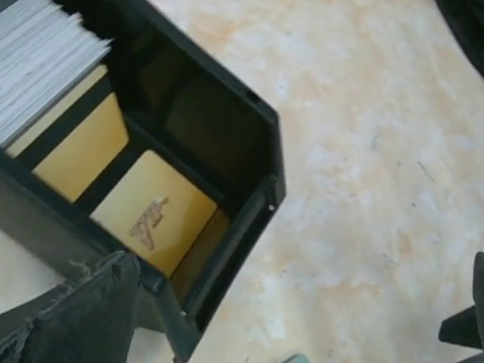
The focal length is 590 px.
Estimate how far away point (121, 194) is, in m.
0.322
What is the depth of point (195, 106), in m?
0.319
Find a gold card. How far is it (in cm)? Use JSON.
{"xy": [153, 211], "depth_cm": 32.9}
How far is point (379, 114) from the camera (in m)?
0.479
